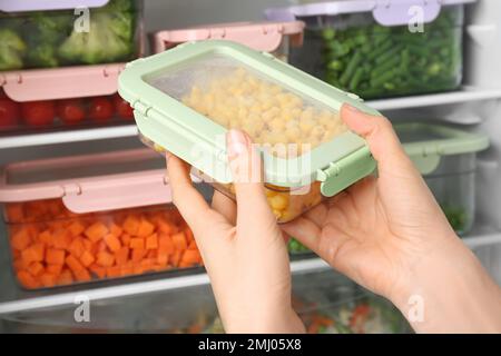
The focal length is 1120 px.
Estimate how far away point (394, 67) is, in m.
1.077
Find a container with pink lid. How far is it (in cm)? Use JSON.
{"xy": [239, 35], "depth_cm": 102.9}
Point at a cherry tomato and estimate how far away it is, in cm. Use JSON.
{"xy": [38, 112], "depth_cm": 100.7}
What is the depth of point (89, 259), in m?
1.026
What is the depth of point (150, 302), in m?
1.156
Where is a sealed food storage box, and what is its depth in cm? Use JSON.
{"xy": [255, 107], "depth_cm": 78.6}
